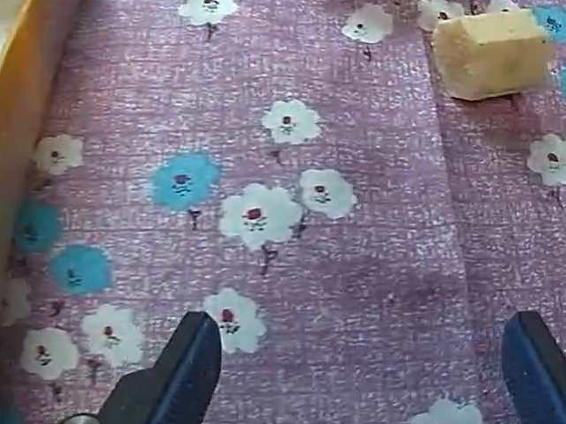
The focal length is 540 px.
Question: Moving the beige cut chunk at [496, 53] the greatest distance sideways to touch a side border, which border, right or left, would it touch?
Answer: left

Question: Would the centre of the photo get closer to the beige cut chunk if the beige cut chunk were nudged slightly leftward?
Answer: yes

